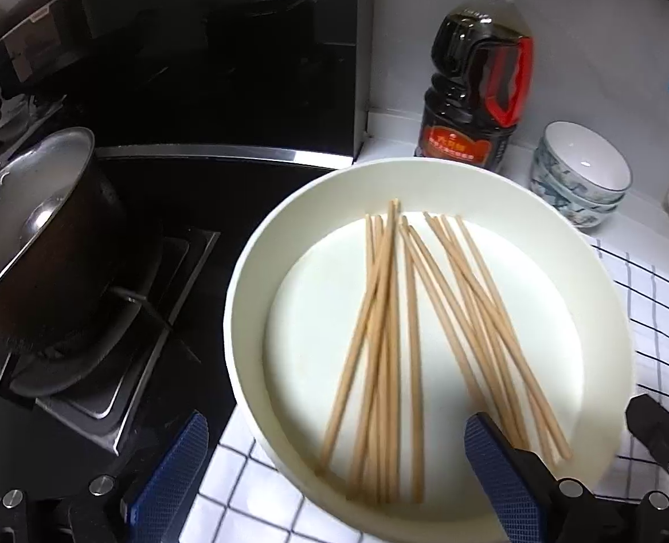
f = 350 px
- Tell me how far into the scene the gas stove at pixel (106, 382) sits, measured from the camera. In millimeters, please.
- 248 mm
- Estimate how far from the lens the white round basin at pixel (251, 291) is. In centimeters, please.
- 23.4 cm
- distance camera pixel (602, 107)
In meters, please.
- 0.305 m
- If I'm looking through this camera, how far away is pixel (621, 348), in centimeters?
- 19.4 cm
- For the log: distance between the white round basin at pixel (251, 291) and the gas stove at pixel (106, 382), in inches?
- 6.4 in
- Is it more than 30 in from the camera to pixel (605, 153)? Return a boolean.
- false
